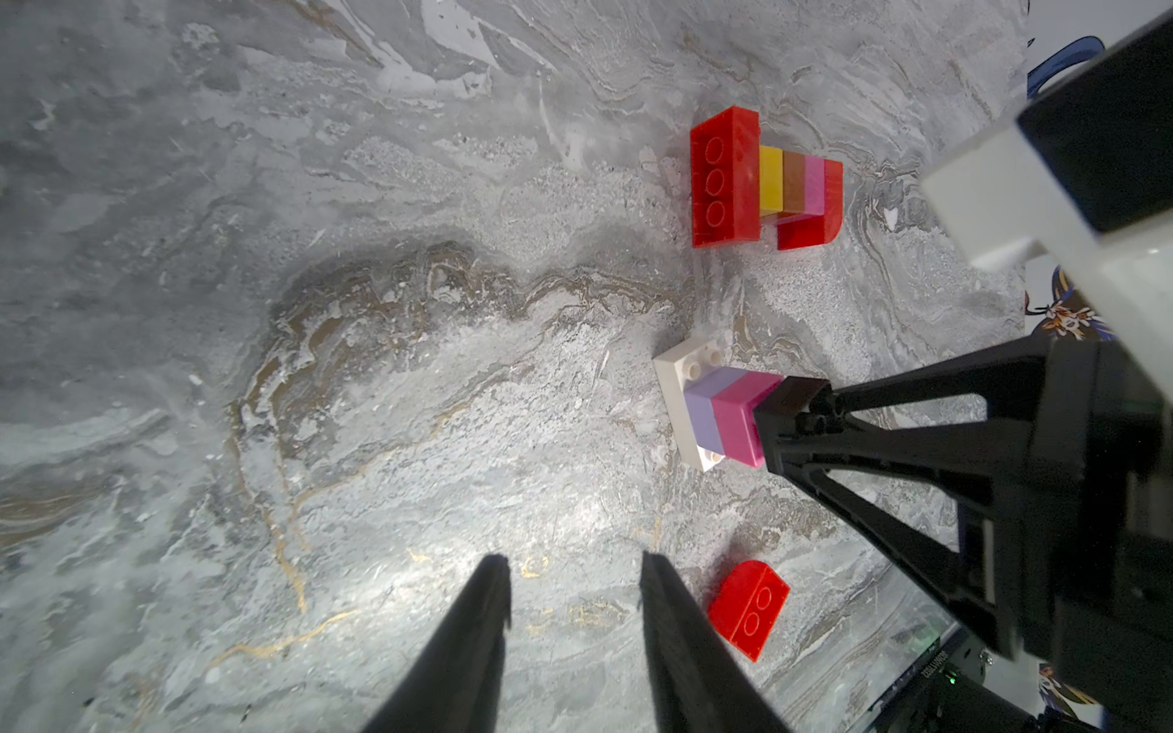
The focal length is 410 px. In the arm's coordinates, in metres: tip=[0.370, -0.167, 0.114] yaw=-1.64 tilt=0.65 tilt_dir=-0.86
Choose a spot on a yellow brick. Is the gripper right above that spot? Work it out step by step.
Yellow brick: at (770, 180)
Going straight down, the gripper lands at: (469, 460)
Error right in the picture: about 0.155 m
Error up in the picture: about 0.131 m
Picture right, in the arm's axes = (cos(yaw), sin(yaw)) = (cos(-1.64), sin(-1.64)) = (-0.069, -0.998)
Picture up, in the arm's axes = (-sin(yaw), cos(yaw)) = (0.998, -0.069)
Move = error right * picture right + error up * picture up = 0.155 * (-0.069, -0.998) + 0.131 * (0.998, -0.069) = (0.120, -0.164) m
Goal = tip + move = (0.370, -0.167) + (0.120, -0.164) = (0.490, -0.331) m
Length of the move = sqrt(0.120^2 + (-0.164)^2) = 0.203 m
Lined up (within 0.02 m)? 0.203 >= 0.02, so no
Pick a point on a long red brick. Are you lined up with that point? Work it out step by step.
Long red brick: at (726, 178)
Going straight down, the gripper lands at: (469, 460)
Error right in the picture: about 0.130 m
Error up in the picture: about 0.130 m
Picture right, in the arm's axes = (cos(yaw), sin(yaw)) = (cos(-1.64), sin(-1.64)) = (-0.069, -0.998)
Picture up, in the arm's axes = (-sin(yaw), cos(yaw)) = (0.998, -0.069)
Move = error right * picture right + error up * picture up = 0.130 * (-0.069, -0.998) + 0.130 * (0.998, -0.069) = (0.121, -0.139) m
Goal = tip + move = (0.370, -0.167) + (0.121, -0.139) = (0.491, -0.306) m
Length of the move = sqrt(0.121^2 + (-0.139)^2) = 0.184 m
Lined up (within 0.02 m)? 0.184 >= 0.02, so no
